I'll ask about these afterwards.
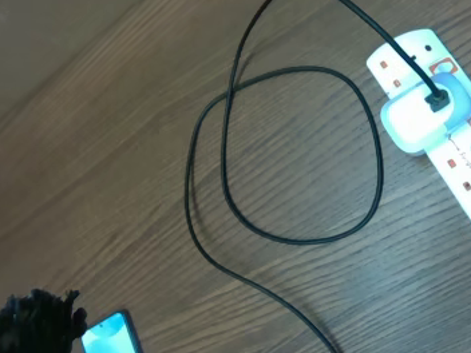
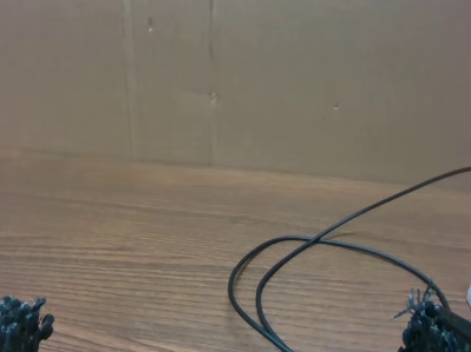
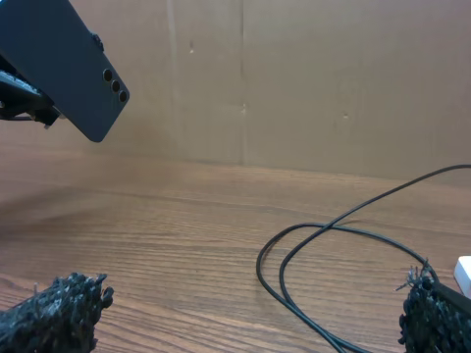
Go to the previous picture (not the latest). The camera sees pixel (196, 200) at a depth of 21.7in.
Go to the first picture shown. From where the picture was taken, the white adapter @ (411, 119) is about 13.3in away.
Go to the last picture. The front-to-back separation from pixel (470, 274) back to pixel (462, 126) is 8.1in.
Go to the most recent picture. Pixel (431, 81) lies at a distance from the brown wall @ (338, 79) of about 6.0in.
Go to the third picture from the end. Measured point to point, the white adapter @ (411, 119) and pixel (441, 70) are 2.5in apart.
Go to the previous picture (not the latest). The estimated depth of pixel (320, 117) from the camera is 23.6in.
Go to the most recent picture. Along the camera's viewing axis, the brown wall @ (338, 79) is 21.8in out.
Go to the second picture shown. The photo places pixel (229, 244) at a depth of 17.8in.
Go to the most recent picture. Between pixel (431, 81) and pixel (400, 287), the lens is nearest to pixel (400, 287).
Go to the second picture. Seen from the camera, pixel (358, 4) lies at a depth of 20.9in.
